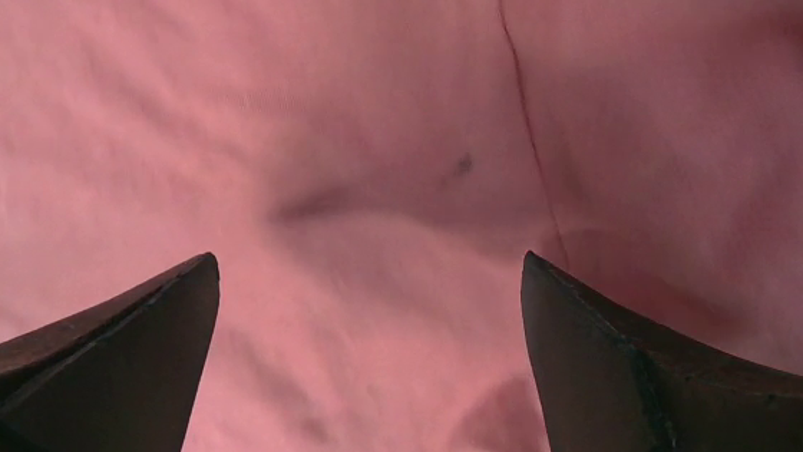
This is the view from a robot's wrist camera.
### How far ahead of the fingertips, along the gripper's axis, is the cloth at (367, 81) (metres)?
0.036

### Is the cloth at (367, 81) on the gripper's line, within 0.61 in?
no

